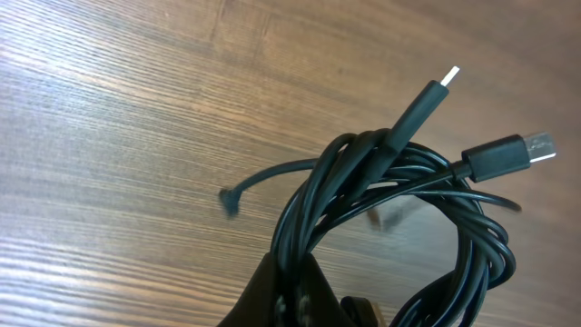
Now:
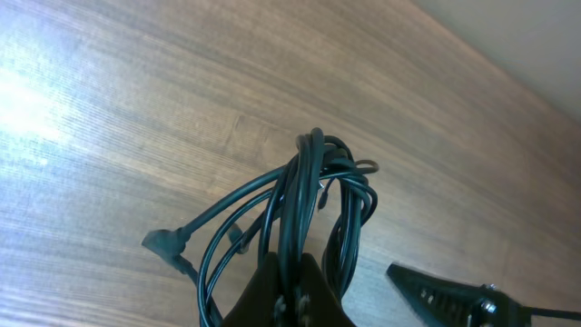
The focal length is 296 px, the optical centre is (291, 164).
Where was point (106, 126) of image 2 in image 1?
[43, 23]
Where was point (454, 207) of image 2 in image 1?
[541, 117]
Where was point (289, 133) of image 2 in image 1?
[300, 21]
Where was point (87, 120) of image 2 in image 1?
[16, 16]
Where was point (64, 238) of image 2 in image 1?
[21, 173]
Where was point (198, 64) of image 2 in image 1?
out of view
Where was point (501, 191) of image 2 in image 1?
out of view
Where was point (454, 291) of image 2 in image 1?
moved
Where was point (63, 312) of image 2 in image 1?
[38, 256]
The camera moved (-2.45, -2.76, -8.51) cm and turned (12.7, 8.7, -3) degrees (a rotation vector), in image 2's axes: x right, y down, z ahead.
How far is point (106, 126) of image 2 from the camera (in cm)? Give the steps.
Same point in image 1: (43, 23)
Lens distortion: small
Without the rotation = (43, 23) rotated by (-12.7, -8.7, 3) degrees = (-10, 68)
Parallax in x = -10 - 106 = -116 px
Pixels from centre = -10 - 291 = -301 px
Depth = (focal length · move right - pixels from centre · move ahead) / parallax = (296 · (-2.45) - (-301) · (-8.51)) / (-116) = (-725.2 - 2561.51) / (-116) = -3286.71 / (-116) = 28.3 cm
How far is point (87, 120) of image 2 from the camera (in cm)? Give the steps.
Same point in image 1: (16, 16)
Lens distortion: small
Without the rotation = (16, 16) rotated by (-12.7, -8.7, 3) degrees = (-41, 58)
Parallax in x = -41 - 87 = -128 px
Pixels from centre = -41 - 291 = -332 px
Depth = (focal length · move right - pixels from centre · move ahead) / parallax = (296 · (-2.45) - (-332) · (-8.51)) / (-128) = (-725.2 - 2825.32) / (-128) = -3550.52 / (-128) = 27.7 cm
